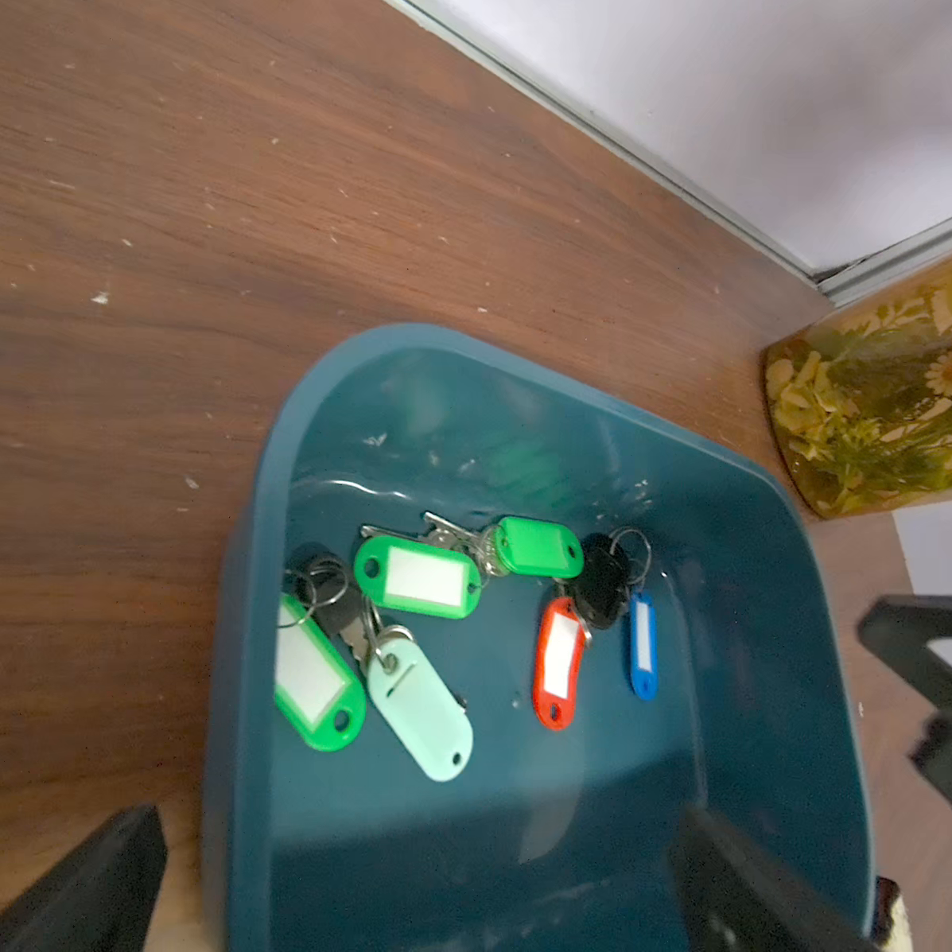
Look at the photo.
Right or left: which way to slide the gripper toward the red tag @ column 561, row 639?
Answer:
right
What's the depth of the green-tagged key @ column 424, row 579 in this frame (mm)? No need to be exact. Number only.
Answer:
182
Robot, how far forward along the gripper's axis is the blue tag @ column 641, row 608 from your fingertips (mm)? No need to be exact. Number only.
Answer:
141
how far ahead of the gripper tips is the red tag @ column 561, row 639 along its axis
Use mm. No need to be exact. Number only.
Answer:
112
lateral offset of the blue tag @ column 641, row 608 from the gripper fingers (mm)? No need to be exact. Number only. Positive means left.
Answer:
-109
